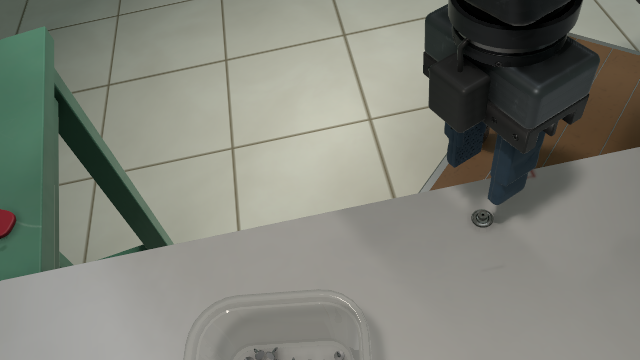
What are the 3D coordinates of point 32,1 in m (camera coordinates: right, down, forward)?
(-1.169, -0.726, 2.182)

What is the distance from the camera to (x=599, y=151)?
1181mm

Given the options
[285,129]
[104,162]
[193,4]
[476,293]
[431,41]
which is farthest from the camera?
[193,4]

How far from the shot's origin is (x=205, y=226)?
4.516ft

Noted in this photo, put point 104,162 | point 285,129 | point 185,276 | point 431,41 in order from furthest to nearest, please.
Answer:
point 285,129 > point 104,162 > point 185,276 > point 431,41

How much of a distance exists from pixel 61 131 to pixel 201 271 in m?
0.49

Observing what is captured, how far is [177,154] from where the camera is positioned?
154.6cm

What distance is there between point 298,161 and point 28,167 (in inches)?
36.34

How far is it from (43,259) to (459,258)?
0.38m

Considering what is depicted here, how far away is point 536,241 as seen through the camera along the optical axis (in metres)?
0.43

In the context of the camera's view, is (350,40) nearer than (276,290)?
No

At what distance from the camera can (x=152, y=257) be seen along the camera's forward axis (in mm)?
472

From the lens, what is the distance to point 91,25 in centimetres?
201.6

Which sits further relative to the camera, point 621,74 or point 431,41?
point 621,74

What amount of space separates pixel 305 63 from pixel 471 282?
4.539ft

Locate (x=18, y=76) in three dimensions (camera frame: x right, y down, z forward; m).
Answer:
(-0.386, -0.132, 0.686)

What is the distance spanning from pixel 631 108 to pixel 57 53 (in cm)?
182.9

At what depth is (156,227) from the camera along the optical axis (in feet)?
3.48

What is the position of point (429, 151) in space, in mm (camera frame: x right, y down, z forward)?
(291, -76, 1427)

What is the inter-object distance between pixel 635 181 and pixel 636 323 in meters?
0.13

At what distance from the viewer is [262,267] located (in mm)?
451

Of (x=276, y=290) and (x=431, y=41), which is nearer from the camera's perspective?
(x=431, y=41)

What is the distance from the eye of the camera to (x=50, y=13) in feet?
6.91
